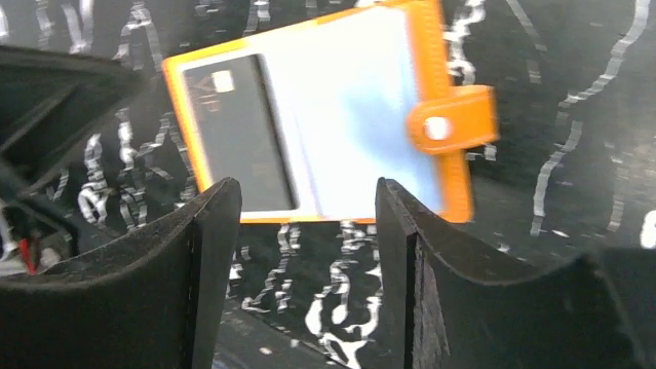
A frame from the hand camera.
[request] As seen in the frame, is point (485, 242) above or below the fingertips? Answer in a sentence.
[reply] Point (485, 242) appears below the fingertips in the frame.
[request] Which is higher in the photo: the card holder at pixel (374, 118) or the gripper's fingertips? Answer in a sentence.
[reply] In the photo, the card holder at pixel (374, 118) appears higher than the gripper's fingertips.
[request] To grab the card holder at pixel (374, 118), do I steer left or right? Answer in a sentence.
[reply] In the photo, the card holder at pixel (374, 118) is found to the right of the gripper.
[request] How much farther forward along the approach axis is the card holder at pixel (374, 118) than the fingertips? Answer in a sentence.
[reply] The forward distance from the fingertips along the approach axis to the card holder at pixel (374, 118) is 0.055 meters.
